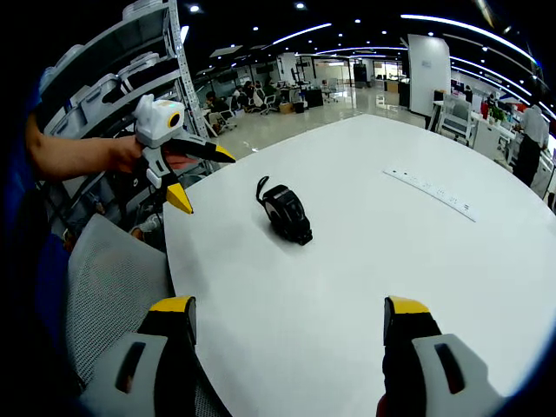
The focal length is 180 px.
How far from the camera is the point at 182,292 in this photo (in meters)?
0.281

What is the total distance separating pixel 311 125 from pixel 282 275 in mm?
3735

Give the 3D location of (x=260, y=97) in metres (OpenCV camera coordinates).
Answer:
(-0.818, -3.743, 5.094)

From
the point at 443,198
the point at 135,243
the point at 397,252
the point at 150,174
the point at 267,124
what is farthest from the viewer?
the point at 267,124

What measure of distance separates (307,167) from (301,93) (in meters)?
5.140

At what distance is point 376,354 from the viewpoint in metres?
0.162

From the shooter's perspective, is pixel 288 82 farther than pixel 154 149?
Yes

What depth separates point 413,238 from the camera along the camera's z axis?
10.95 inches

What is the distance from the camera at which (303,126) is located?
3.491 metres

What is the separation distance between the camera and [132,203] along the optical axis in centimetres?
83.1

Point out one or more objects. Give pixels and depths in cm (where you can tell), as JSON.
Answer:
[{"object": "tape measure", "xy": [288, 213], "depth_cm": 30.1}, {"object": "mesh chair", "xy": [105, 287]}, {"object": "shelving rack", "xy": [155, 84], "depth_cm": 60.1}]

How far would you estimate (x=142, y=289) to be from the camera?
0.241m

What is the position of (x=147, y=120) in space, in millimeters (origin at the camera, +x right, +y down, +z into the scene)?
(-205, -138, 190)

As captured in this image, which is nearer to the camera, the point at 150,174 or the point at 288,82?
the point at 150,174

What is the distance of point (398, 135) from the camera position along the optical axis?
63.1 cm

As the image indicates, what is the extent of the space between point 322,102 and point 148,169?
5.694 m

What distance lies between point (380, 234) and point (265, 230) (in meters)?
0.222

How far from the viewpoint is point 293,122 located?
12.806ft
